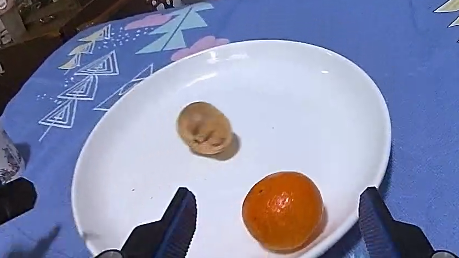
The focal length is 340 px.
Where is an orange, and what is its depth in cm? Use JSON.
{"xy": [282, 211], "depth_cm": 17.3}
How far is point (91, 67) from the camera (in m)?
0.464
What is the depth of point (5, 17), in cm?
94.5
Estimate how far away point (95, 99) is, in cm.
39.4
